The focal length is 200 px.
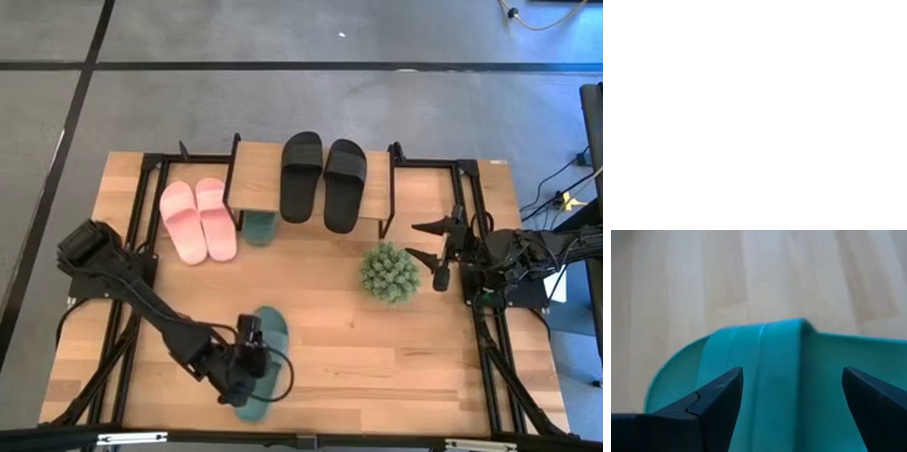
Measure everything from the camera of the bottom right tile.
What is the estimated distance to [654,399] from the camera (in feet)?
0.545

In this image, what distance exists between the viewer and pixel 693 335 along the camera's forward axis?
20.4 centimetres

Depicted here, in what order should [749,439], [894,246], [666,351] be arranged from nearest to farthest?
1. [749,439]
2. [894,246]
3. [666,351]

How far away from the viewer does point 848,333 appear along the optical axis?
0.162 meters

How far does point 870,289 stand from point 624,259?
0.284m

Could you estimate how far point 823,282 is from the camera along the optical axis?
0.178 metres

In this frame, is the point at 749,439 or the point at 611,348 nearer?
the point at 749,439

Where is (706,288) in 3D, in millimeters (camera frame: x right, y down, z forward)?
(-54, -55, 211)

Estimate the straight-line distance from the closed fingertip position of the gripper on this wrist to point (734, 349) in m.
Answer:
0.040

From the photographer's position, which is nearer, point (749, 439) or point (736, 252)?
point (749, 439)

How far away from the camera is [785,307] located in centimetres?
18.2

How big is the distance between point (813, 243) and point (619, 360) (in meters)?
0.238

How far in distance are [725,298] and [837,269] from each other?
10.9 centimetres

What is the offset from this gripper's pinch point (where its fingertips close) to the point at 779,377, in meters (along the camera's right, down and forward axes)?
(-0.005, 0.001, 0.007)

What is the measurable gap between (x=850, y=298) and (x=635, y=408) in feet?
0.760

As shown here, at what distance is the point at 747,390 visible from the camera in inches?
4.71

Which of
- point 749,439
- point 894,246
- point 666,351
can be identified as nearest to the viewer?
point 749,439

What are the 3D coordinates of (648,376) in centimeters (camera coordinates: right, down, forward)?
(-11.2, 3.6, 20.9)

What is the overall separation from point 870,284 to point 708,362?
0.481 ft

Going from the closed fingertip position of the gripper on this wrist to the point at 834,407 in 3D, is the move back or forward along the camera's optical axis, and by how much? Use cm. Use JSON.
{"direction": "forward", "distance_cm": 3.0}

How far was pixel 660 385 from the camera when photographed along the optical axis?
16.8cm

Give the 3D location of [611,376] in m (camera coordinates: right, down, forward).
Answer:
(-0.160, 0.038, 0.223)

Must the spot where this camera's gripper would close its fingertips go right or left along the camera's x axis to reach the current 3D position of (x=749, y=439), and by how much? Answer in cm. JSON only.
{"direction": "left", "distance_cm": 2.2}

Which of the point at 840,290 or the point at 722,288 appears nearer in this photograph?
the point at 840,290

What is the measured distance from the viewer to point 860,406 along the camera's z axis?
80 millimetres

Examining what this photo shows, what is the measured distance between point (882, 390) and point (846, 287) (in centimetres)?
12.2

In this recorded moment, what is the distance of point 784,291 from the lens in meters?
0.186
